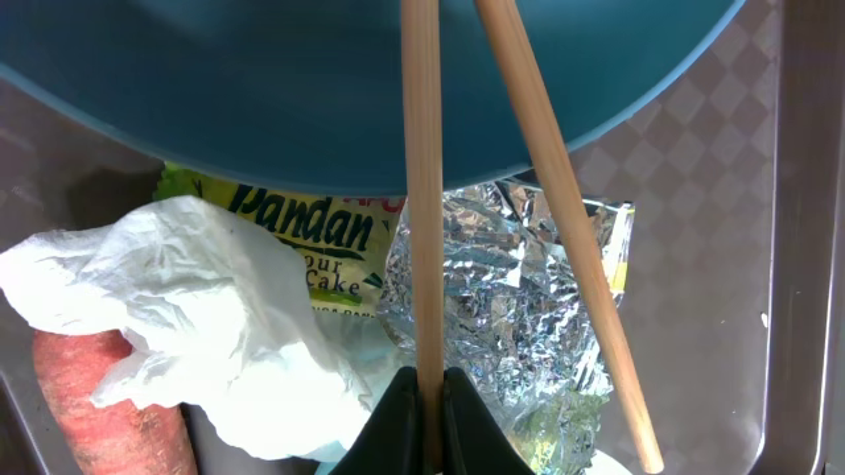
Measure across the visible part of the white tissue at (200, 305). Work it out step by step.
True size: about 5.0 cm
Endpoints: (168, 405), (230, 212)
Size in the image = sqrt((230 - 168)^2 + (405 - 212)^2) = 203 px
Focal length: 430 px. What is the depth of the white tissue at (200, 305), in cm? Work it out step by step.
Depth = focal length * true size / size in the image = 430 * 5.0 / 203 = 10.6 cm
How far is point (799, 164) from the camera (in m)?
0.16
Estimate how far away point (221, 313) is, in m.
0.10
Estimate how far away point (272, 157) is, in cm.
8.9
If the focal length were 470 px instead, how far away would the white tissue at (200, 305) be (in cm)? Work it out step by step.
Depth = focal length * true size / size in the image = 470 * 5.0 / 203 = 11.6 cm
